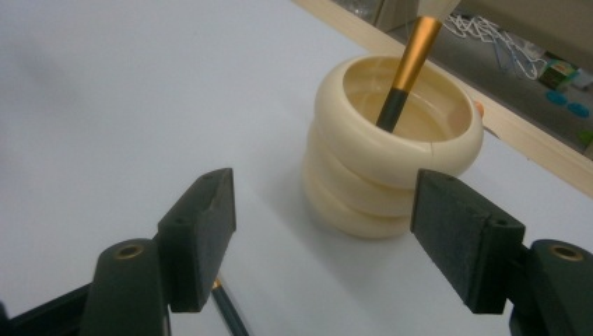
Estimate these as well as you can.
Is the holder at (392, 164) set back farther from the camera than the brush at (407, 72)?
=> Nope
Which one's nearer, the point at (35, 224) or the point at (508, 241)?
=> point at (508, 241)
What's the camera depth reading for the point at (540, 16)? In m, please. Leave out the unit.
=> 1.263
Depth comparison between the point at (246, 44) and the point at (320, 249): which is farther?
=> point at (246, 44)
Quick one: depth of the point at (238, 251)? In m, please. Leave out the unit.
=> 0.213
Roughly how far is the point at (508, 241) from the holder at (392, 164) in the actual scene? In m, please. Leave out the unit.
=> 0.097
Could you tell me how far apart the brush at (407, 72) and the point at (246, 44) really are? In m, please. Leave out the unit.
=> 0.232
